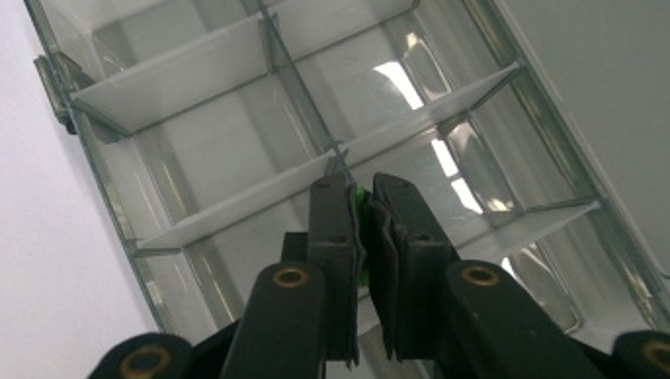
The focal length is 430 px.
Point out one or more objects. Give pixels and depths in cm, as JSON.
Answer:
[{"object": "box", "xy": [202, 124], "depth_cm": 16.4}]

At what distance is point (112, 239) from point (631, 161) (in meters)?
0.203

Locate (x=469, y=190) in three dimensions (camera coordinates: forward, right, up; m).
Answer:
(0.168, 0.053, 0.000)

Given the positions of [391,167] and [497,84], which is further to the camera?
[391,167]

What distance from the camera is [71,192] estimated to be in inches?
6.21

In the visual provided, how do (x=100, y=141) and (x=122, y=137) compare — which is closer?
(x=100, y=141)

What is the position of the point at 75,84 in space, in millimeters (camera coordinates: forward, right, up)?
(128, -81, 33)

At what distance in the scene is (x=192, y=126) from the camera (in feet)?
0.536

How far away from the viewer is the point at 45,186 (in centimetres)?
15.7

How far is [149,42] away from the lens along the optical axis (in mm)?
167

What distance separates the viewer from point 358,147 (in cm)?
13.3

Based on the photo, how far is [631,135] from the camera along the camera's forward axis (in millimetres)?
171

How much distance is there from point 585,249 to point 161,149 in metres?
0.169

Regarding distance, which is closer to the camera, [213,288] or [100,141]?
[100,141]

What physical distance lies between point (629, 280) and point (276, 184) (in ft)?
0.365

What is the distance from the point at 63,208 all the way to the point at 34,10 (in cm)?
7.0

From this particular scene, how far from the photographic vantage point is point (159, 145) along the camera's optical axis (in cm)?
16.1

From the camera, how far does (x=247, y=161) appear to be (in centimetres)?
16.3
